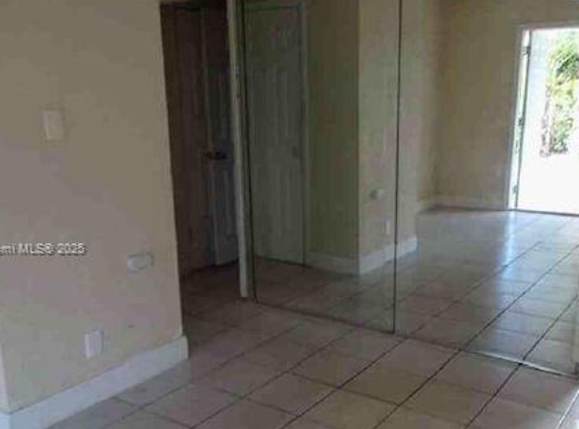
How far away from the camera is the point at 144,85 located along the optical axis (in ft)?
9.52

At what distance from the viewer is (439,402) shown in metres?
2.74

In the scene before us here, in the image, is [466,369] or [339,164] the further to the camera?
[339,164]

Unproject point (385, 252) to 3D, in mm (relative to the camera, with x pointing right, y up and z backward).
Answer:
(645, -253, -4040)

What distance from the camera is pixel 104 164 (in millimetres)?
2763

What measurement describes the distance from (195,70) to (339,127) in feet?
4.06

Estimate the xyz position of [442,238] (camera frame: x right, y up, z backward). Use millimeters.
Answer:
(962, -153, -3780)

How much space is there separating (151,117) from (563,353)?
2.43 metres

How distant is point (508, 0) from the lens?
328cm

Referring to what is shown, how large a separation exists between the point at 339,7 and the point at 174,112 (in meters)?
1.41

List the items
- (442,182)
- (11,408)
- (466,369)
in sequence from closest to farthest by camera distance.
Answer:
(11,408)
(466,369)
(442,182)

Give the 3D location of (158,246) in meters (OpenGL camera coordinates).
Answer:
(-0.64, -0.16, -3.06)

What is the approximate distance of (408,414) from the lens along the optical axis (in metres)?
2.65

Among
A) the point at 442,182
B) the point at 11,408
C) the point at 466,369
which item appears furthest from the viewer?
the point at 442,182

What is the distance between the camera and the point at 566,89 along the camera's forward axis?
3107 millimetres

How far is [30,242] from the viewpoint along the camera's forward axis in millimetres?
2513

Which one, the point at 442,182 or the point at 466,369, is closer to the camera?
the point at 466,369

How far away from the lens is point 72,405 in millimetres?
2738

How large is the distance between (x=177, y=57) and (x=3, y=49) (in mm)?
2247

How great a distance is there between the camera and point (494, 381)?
2936mm

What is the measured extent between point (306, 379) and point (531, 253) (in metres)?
1.55

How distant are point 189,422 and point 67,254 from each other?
2.92ft
